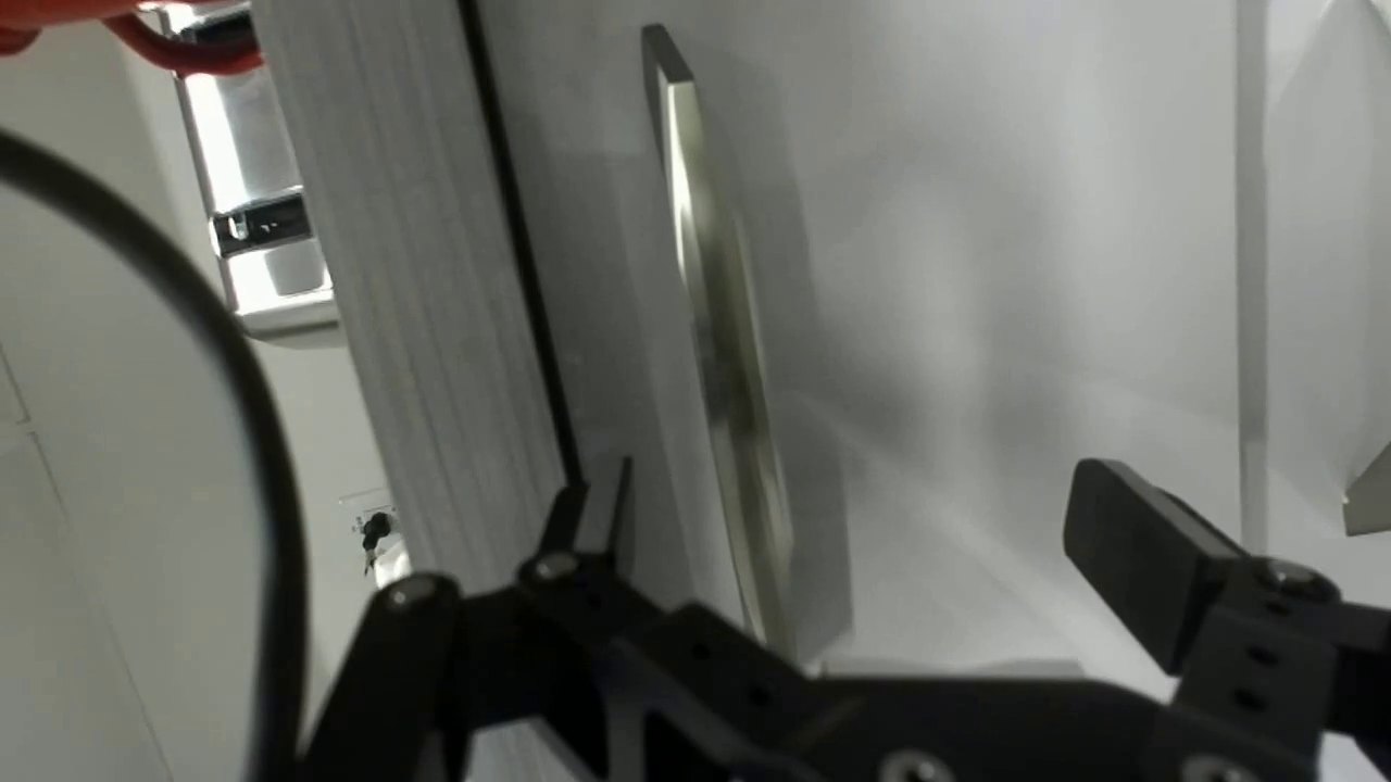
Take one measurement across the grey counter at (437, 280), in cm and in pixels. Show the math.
Physical size: about 3.6 cm
Edges: (339, 303), (514, 263)
Size in the image = sqrt((514 - 339)^2 + (303 - 263)^2) = 180 px
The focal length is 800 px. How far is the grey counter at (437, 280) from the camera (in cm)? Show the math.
Distance = focal length * physical size / size in the image = 800 * 3.6 / 180 = 16.0 cm
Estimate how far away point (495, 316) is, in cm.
16.7
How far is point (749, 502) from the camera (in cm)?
19.0
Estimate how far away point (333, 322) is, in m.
0.545
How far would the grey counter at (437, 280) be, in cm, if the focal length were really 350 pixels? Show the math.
Distance = focal length * physical size / size in the image = 350 * 3.6 / 180 = 7.0 cm
